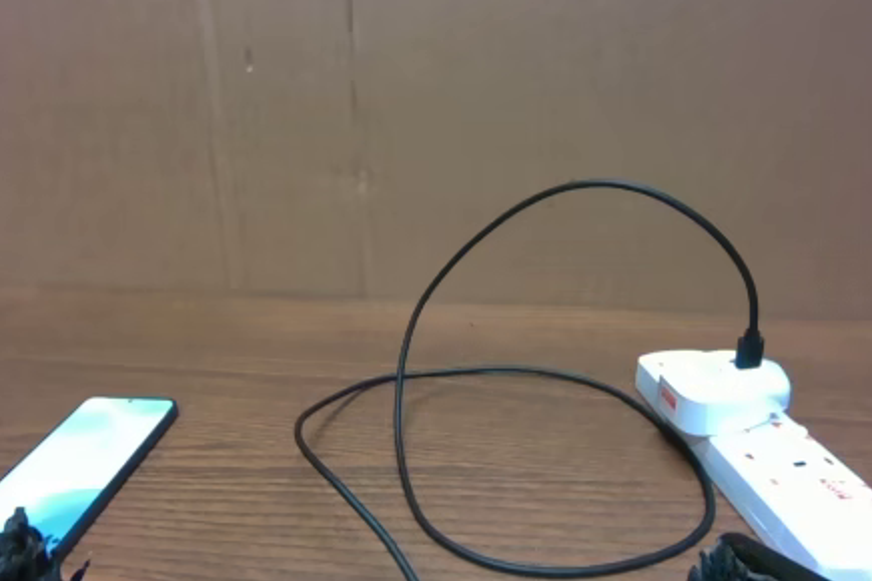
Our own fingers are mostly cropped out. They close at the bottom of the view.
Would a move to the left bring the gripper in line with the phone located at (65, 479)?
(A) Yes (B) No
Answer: (A) Yes
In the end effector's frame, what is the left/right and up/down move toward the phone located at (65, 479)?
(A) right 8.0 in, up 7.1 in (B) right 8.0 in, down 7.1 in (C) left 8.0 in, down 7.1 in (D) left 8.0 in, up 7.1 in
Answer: (C) left 8.0 in, down 7.1 in
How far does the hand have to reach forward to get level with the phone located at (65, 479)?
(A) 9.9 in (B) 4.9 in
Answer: (A) 9.9 in
